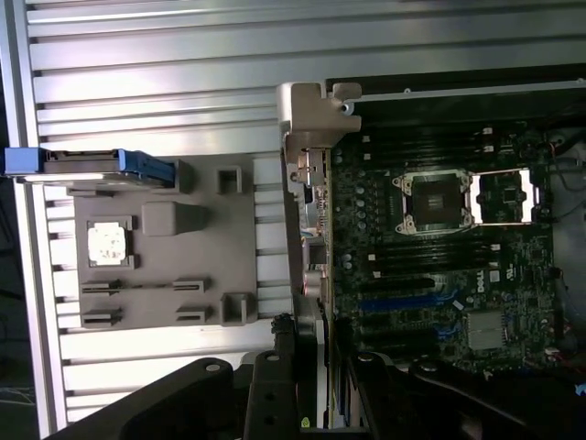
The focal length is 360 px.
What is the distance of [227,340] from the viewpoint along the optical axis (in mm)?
454

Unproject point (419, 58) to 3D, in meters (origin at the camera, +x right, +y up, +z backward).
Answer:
(0.158, 0.205, -0.441)

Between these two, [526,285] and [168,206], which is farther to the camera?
[526,285]

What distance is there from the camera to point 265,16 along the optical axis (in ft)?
1.435

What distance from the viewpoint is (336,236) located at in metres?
0.429

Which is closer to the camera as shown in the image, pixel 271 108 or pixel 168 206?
pixel 168 206

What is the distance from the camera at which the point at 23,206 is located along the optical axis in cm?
44.2

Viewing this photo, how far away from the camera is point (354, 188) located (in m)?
0.428

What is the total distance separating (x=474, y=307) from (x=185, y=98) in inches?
17.18

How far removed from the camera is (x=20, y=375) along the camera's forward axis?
4.235 ft

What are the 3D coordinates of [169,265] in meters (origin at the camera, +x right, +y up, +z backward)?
(-0.151, -0.050, -0.444)

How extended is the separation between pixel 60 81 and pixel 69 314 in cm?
29.1

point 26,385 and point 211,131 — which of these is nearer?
point 211,131

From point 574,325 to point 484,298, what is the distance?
0.121 m

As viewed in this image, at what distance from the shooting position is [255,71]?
0.439m

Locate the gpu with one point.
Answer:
(307, 182)

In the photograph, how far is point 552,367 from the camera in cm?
44.3

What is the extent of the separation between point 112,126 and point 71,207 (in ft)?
0.368
